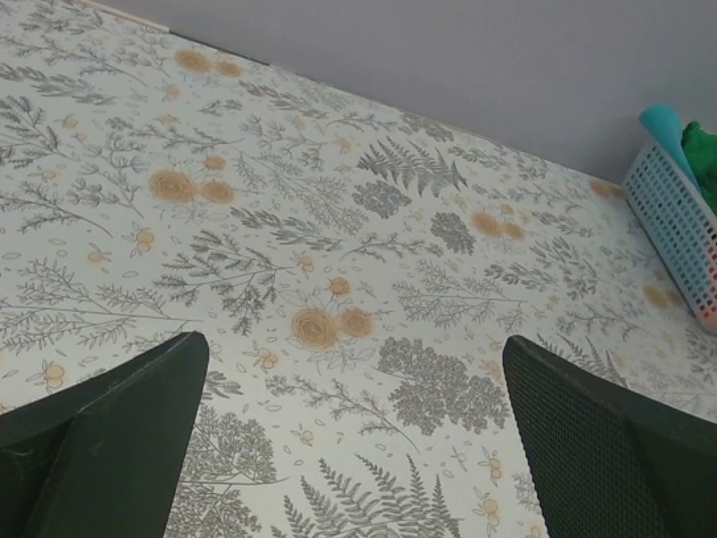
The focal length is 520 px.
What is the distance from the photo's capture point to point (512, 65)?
0.70 metres

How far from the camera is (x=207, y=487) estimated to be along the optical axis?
326mm

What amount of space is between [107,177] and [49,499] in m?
0.42

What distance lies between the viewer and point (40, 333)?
0.34 m

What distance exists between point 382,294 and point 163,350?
1.211 feet

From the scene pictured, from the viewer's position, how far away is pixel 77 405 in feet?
0.30

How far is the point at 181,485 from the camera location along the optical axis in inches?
12.63

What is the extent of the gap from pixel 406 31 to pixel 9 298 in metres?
0.53

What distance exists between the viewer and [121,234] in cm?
41.3

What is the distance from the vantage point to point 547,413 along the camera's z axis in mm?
114

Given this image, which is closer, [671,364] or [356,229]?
[356,229]

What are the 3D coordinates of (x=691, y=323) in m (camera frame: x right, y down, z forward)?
(0.439, 0.072, 0.679)

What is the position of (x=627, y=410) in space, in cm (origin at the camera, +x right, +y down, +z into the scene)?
(4.7, 2.4, 8.9)

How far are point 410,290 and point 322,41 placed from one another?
35.4 centimetres

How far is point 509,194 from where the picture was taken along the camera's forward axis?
0.69 m

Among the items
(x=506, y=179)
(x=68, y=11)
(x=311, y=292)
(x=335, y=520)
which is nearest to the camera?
(x=335, y=520)

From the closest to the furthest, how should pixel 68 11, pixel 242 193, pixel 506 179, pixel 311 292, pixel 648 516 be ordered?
pixel 648 516
pixel 311 292
pixel 242 193
pixel 68 11
pixel 506 179

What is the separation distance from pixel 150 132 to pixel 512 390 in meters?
0.46

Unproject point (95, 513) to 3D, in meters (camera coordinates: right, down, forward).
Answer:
(-0.045, 0.042, 0.088)

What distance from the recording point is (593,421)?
9.2cm

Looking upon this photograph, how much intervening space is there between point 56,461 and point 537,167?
77.2 cm

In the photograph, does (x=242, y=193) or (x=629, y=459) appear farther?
(x=242, y=193)

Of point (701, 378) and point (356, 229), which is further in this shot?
point (701, 378)
